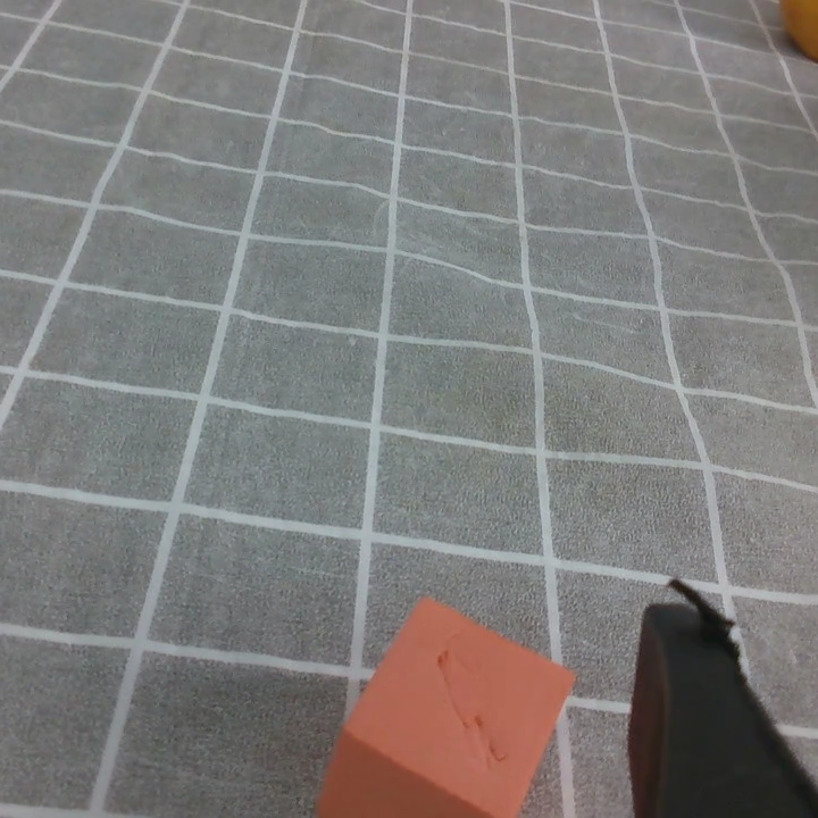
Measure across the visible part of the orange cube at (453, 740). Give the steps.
True size: about 3.4 cm
Edge pixels: (357, 700), (535, 775)
Size in the image = sqrt((535 - 357)^2 + (775 - 700)^2) = 193 px
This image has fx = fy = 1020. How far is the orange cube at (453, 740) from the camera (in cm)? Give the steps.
Distance from the camera = focal length * true size / size in the image = 1020 * 3.4 / 193 = 18.0 cm
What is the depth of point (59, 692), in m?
0.207
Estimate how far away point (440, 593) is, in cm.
24.4
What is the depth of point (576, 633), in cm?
24.5
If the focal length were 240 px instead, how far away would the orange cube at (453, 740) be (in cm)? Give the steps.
Distance from the camera = focal length * true size / size in the image = 240 * 3.4 / 193 = 4.2 cm
